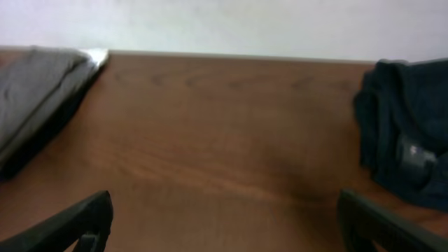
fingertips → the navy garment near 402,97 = 404 mm
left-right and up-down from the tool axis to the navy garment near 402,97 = right by 289 mm, down by 40 mm
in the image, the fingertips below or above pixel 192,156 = below
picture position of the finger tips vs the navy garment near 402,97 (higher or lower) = lower
